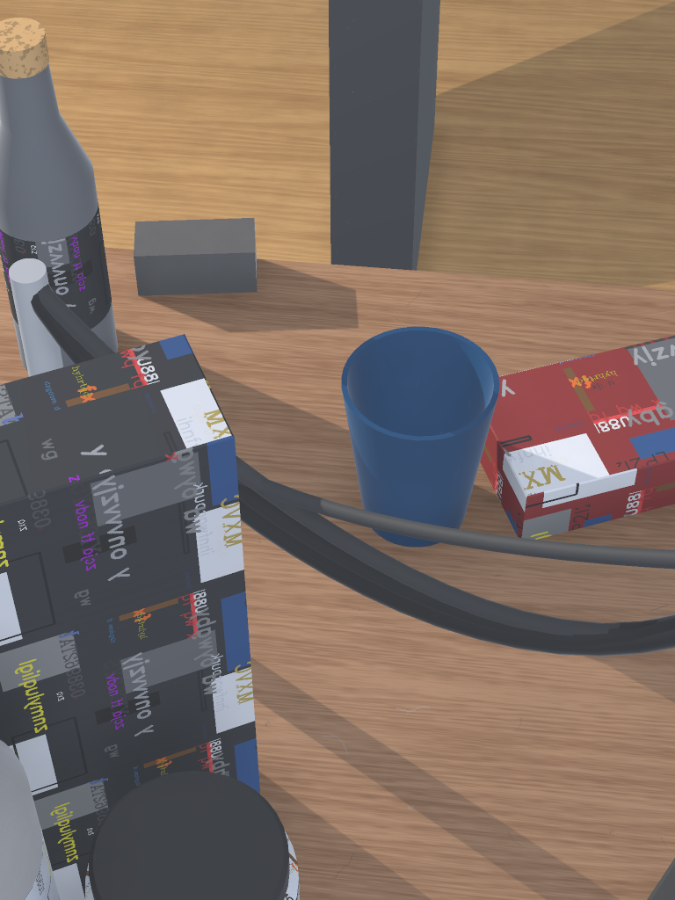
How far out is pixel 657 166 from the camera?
98.02 inches

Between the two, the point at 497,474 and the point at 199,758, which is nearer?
the point at 199,758

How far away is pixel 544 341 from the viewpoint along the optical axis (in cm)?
106.9

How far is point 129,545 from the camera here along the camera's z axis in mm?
643

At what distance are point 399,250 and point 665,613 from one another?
1295 millimetres

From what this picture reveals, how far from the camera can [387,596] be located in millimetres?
769

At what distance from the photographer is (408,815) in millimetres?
849

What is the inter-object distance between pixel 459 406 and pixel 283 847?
334 mm

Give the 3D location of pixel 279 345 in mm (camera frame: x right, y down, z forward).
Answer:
(-36, -64, 1067)

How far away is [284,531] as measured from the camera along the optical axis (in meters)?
0.794

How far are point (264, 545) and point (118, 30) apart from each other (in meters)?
1.921

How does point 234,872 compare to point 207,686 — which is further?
point 207,686

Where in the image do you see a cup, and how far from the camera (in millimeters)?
(418,402), 962 millimeters

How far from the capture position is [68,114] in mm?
2576

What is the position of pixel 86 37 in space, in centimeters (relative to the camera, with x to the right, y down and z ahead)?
(-39.4, -64.8, 270.7)

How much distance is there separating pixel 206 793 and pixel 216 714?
0.050 meters

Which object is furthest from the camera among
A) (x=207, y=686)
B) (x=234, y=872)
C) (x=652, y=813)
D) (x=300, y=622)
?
(x=300, y=622)

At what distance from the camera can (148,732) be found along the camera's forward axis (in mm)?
736
